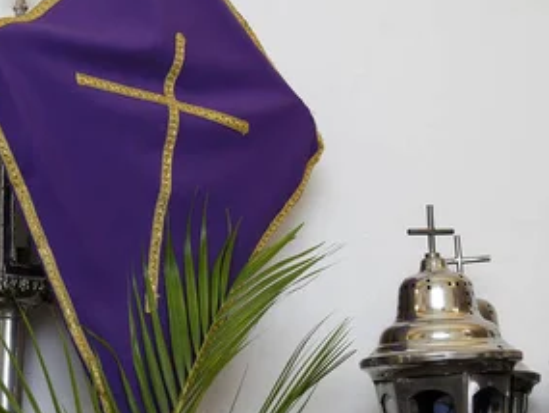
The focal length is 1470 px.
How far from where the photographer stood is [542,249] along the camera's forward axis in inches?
103

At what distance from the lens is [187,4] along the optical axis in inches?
98.5

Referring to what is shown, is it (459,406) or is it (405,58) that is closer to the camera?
(459,406)

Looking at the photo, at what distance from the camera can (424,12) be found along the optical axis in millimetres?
2750

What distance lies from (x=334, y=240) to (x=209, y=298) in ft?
1.59

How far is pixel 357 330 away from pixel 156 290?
0.48m

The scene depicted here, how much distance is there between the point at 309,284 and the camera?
260 centimetres

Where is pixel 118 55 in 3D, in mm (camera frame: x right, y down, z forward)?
(-251, -243, 2366)

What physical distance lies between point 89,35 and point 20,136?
22 centimetres

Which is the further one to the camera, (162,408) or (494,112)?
(494,112)

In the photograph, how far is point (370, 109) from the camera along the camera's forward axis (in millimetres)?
2704

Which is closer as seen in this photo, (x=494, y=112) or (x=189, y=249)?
(x=189, y=249)

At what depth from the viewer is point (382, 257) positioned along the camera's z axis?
8.62 ft

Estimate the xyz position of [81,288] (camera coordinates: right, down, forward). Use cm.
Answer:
(-29, 12, 222)

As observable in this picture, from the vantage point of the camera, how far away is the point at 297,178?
254 cm

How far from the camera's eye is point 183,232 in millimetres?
2344

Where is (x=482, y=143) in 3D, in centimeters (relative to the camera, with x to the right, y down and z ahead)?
(38, -11, 268)

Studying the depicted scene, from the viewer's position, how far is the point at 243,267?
235 centimetres

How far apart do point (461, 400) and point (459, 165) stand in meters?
0.57

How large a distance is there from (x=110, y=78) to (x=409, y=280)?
0.58 meters

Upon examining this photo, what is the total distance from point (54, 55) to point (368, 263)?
0.69 metres
